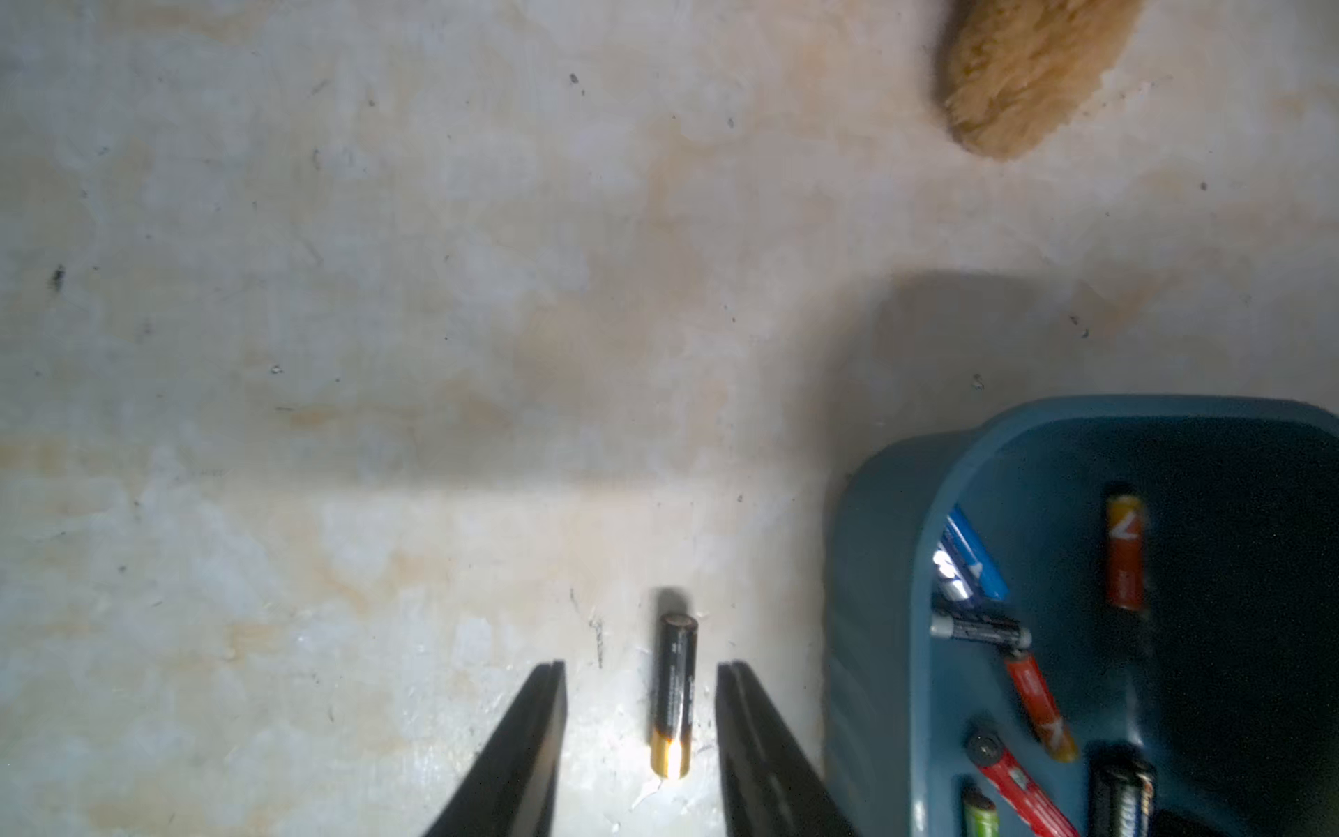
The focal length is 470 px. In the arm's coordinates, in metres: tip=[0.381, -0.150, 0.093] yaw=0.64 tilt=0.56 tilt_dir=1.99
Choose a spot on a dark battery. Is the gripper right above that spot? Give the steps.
Dark battery: at (676, 646)
Spot straight below the gripper: (623, 584)
Offset right in the image: about 0.018 m
Offset up in the image: about -0.018 m
Image right, in the arm's axes = (cos(yaw), sin(yaw)) = (cos(0.64), sin(0.64)) = (0.802, 0.597)
Image up, in the arm's axes = (-sin(yaw), cos(yaw)) = (-0.597, 0.802)
Move = offset right * image right + offset up * image up = 0.018 * (0.802, 0.597) + (-0.018) * (-0.597, 0.802) = (0.025, -0.004) m
Target = tip + move = (0.381, -0.150) + (0.025, -0.004) = (0.406, -0.154) m
Length of the move = sqrt(0.025^2 + (-0.004)^2) = 0.025 m
Lined up (within 0.02 m)? 0.025 >= 0.02, so no
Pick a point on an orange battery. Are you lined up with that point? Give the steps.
Orange battery: at (1043, 713)
Spot straight below the gripper: (623, 584)
Offset right in the image: about 0.162 m
Offset up in the image: about -0.049 m
Image right, in the arm's axes = (cos(yaw), sin(yaw)) = (cos(0.64), sin(0.64)) = (0.802, 0.597)
Image up, in the arm's axes = (-sin(yaw), cos(yaw)) = (-0.597, 0.802)
Move = offset right * image right + offset up * image up = 0.162 * (0.802, 0.597) + (-0.049) * (-0.597, 0.802) = (0.159, 0.057) m
Target = tip + move = (0.381, -0.150) + (0.159, 0.057) = (0.540, -0.093) m
Length of the move = sqrt(0.159^2 + 0.057^2) = 0.169 m
Lined up (within 0.02 m)? 0.169 >= 0.02, so no
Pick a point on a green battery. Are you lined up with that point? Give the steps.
Green battery: at (978, 809)
Spot straight below the gripper: (623, 584)
Offset right in the image: about 0.136 m
Offset up in the image: about -0.082 m
Image right, in the arm's axes = (cos(yaw), sin(yaw)) = (cos(0.64), sin(0.64)) = (0.802, 0.597)
Image up, in the arm's axes = (-sin(yaw), cos(yaw)) = (-0.597, 0.802)
Move = offset right * image right + offset up * image up = 0.136 * (0.802, 0.597) + (-0.082) * (-0.597, 0.802) = (0.158, 0.015) m
Target = tip + move = (0.381, -0.150) + (0.158, 0.015) = (0.539, -0.135) m
Length of the move = sqrt(0.158^2 + 0.015^2) = 0.159 m
Lined up (within 0.02 m)? 0.159 >= 0.02, so no
